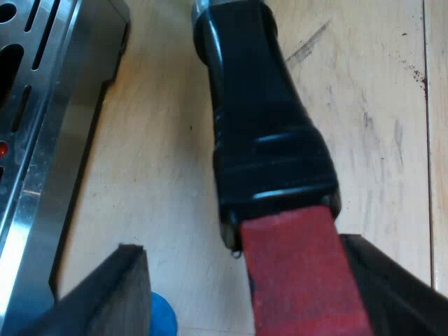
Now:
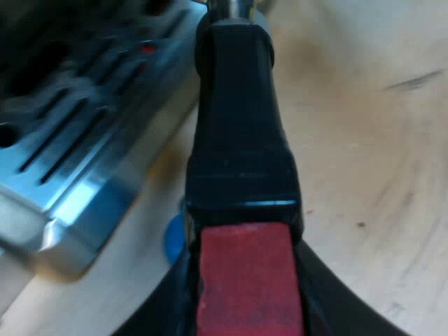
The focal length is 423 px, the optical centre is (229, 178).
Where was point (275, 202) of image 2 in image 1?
moved
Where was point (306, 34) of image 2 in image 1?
[173, 44]
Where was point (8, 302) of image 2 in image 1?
out of view
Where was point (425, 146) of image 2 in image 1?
[334, 118]
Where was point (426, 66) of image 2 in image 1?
[308, 27]
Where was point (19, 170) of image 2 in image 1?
out of view
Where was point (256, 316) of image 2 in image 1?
moved
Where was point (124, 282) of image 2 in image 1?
out of view
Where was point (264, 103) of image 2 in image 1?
moved
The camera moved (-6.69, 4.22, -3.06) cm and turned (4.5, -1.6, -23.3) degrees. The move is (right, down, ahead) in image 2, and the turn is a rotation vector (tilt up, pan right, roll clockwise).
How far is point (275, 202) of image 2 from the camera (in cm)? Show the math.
Match in image 1: it moved, so can't triangulate
Depth: about 9.1 cm
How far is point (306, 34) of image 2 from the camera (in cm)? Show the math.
Match in image 1: (173, 44)
Lens distortion: small
Corrected for the turn = (173, 44) rotated by (-4.5, 1.6, 23.3) degrees = (235, 71)
Shift in x = 235 - 306 = -71 px
Pixels from centre = 235 - 229 = 6 px
Depth = (focal length * move right - pixels from centre * move ahead) / shift = (423 * (-6.69) - 6 * (-3.06)) / (-71) = (-2829.87 - (-18.36)) / (-71) = -2811.51 / (-71) = 39.6 cm
